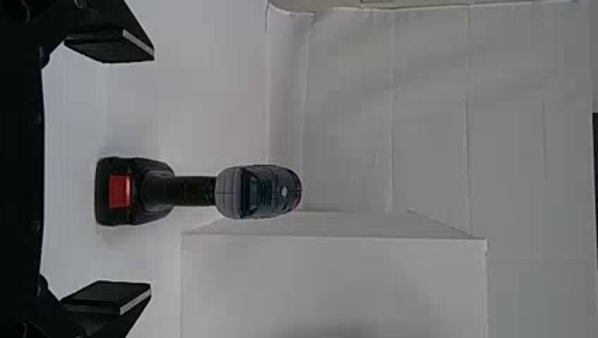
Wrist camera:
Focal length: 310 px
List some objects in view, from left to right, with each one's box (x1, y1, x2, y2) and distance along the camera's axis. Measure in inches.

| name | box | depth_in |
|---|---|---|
| black cordless drill | [94, 158, 302, 225] | 10.5 |
| white box | [182, 213, 488, 338] | 16.0 |

